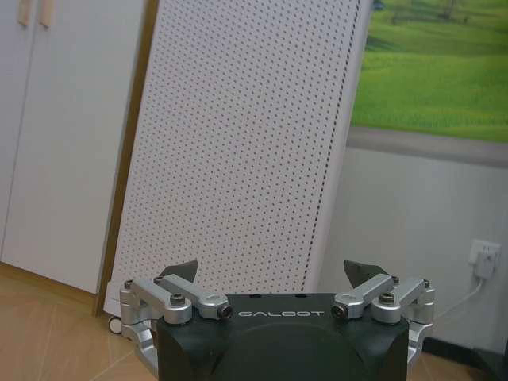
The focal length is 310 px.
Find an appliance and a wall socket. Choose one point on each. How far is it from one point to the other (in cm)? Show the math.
Appliance: pixel (247, 143), depth ≈ 76.4 cm
Wall socket: pixel (484, 259), depth ≈ 103.5 cm
Gap across the image ≈ 85.8 cm
Depth gap = 103.5 - 76.4 = 27.1 cm
Total distance = √(gap across the image² + depth gap²) = √(85.8² + 27.1²) = 90.0 cm
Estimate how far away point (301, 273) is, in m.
0.723
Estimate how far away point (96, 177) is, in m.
0.921
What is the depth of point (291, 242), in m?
0.730
